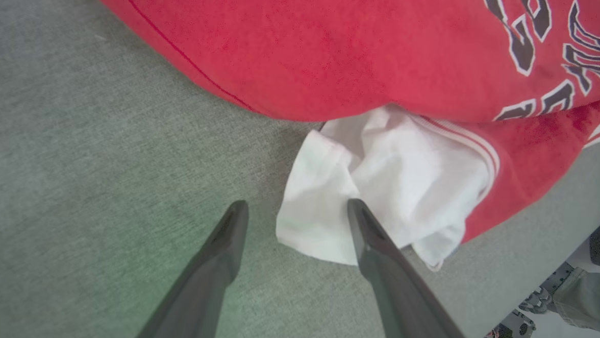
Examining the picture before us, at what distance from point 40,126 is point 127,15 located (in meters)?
0.062

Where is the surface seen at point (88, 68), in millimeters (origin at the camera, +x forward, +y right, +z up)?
(107, -91, 43)

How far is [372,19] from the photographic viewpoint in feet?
0.315

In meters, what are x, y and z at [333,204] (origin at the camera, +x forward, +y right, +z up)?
(0.106, 0.014, -0.015)

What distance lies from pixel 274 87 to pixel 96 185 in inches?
3.43

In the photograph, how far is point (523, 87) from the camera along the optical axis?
127 millimetres

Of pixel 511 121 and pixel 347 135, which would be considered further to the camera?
pixel 511 121

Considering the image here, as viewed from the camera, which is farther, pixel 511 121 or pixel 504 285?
pixel 504 285

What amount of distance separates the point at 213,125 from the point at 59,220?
0.249 ft

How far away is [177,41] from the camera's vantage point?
0.090 m

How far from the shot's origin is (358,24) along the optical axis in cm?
9.5

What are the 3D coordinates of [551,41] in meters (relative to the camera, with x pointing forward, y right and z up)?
(0.153, 0.162, 0.083)

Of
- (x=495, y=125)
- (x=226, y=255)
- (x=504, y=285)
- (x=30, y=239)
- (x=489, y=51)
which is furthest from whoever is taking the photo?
(x=504, y=285)

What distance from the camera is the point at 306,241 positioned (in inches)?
4.31

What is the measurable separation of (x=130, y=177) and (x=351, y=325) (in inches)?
5.58

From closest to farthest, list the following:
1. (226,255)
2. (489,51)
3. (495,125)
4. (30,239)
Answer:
(226,255)
(30,239)
(489,51)
(495,125)

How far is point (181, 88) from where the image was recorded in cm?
11.7

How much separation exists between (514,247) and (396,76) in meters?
0.186

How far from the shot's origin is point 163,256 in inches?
4.39

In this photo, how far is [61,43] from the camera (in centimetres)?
10.5

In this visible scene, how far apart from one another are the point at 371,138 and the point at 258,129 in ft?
0.178

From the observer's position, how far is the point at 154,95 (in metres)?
0.113
